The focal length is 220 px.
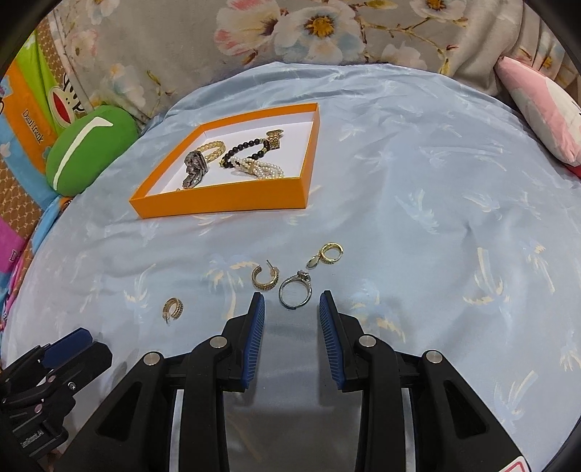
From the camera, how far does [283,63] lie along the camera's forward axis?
1.386 feet

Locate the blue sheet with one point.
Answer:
(418, 218)

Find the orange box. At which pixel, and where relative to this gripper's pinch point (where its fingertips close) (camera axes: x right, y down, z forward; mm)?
(218, 203), offset (-68, -73, 65)

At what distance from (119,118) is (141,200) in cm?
57.5

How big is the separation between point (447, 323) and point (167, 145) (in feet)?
1.768

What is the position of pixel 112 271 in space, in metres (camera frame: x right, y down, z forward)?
(-0.191, 0.029, 0.182)

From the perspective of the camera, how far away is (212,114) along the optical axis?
44.0 cm

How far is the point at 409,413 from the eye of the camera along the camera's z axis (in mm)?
78

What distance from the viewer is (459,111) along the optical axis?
294 millimetres

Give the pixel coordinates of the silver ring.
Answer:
[295, 291]

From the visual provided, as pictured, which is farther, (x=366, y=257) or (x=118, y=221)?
(x=118, y=221)

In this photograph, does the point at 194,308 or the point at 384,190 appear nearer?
the point at 194,308

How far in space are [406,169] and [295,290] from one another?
16.1 centimetres

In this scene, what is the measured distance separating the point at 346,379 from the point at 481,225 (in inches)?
6.49

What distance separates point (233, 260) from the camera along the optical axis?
162 mm

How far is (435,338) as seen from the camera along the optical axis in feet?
0.324

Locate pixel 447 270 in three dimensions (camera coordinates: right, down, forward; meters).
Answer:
(0.102, 0.017, 0.122)

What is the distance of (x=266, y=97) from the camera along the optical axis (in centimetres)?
40.7

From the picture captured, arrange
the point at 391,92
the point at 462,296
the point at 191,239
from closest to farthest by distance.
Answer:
the point at 462,296 < the point at 191,239 < the point at 391,92

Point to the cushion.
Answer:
(87, 153)

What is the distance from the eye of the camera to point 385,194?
17.5cm
